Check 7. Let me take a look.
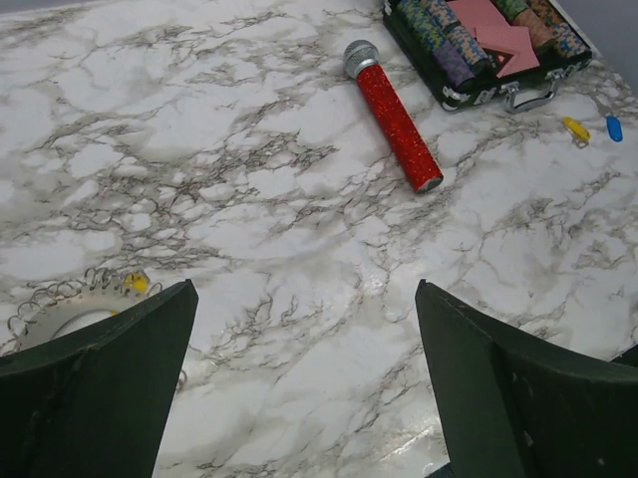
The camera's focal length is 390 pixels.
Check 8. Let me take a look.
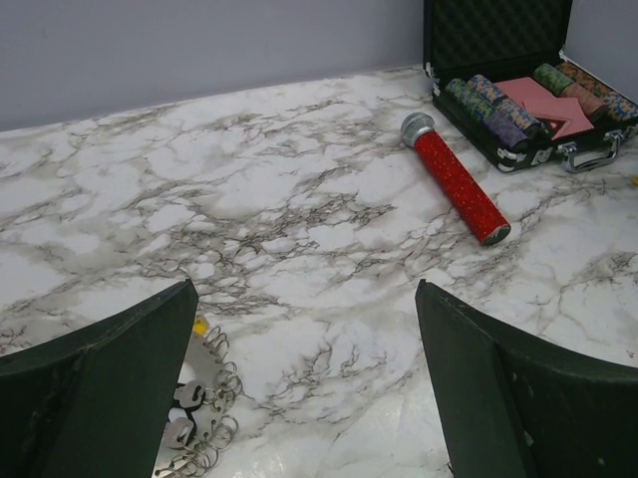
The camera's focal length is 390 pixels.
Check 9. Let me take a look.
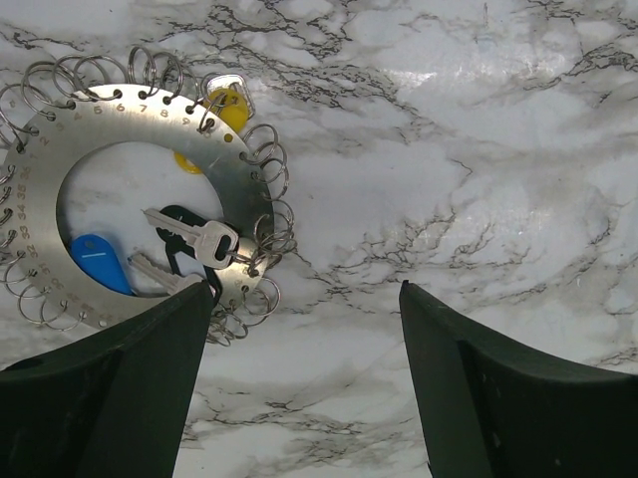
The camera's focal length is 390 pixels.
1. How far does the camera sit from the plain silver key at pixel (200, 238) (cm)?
Approx. 21.2 centimetres
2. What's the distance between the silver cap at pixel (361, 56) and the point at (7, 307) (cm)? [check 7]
Approx. 50.2 centimetres
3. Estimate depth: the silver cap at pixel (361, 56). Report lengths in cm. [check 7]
Approx. 52.7 centimetres
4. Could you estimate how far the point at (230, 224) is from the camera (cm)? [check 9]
Approx. 21.5 centimetres
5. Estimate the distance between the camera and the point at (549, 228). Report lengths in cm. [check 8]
Approx. 51.1 centimetres
